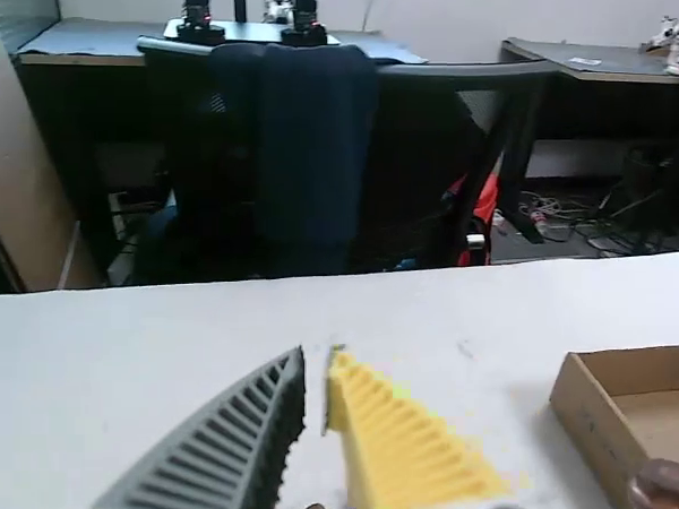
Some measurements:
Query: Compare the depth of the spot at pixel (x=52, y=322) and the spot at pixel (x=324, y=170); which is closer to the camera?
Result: Looks like the spot at pixel (x=52, y=322).
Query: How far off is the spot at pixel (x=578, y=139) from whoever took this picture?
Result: 222.4 cm from the camera.
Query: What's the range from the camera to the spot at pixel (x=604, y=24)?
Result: It's 203.4 cm away.
